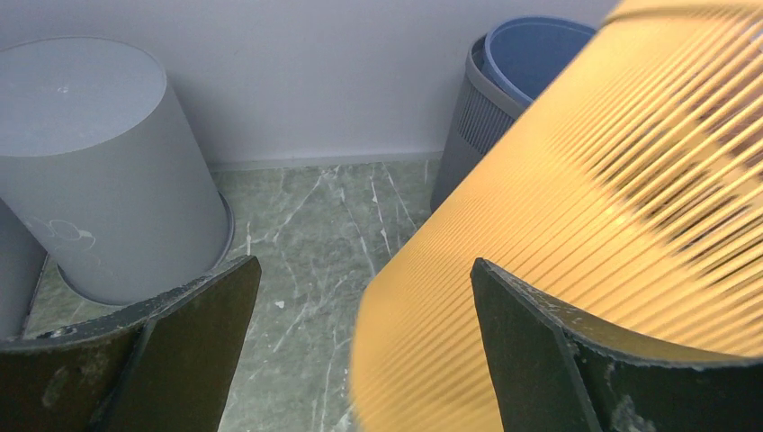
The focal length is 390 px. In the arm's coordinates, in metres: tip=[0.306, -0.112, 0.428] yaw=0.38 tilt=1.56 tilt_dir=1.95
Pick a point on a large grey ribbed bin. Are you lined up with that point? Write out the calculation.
Large grey ribbed bin: at (110, 191)
Going straight down, the gripper lands: below the picture
Gap right in the picture ≈ -0.247 m
Gap up in the picture ≈ 0.183 m
Picture right, in the arm's axes = (cos(yaw), sin(yaw)) = (cos(0.38), sin(0.38)) = (0.929, 0.371)
Picture up, in the arm's axes = (-sin(yaw), cos(yaw)) = (-0.371, 0.929)
Move = gap right × picture right + gap up × picture up = -0.247 × (0.929, 0.371) + 0.183 × (-0.371, 0.929) = (-0.297, 0.078) m
New position = tip + move = (0.306, -0.112) + (-0.297, 0.078) = (0.009, -0.034) m
Distance to move = √((-0.297)² + 0.078²) = 0.307 m
Lined up (within 0.02 m)? 0.307 ≥ 0.02, so no
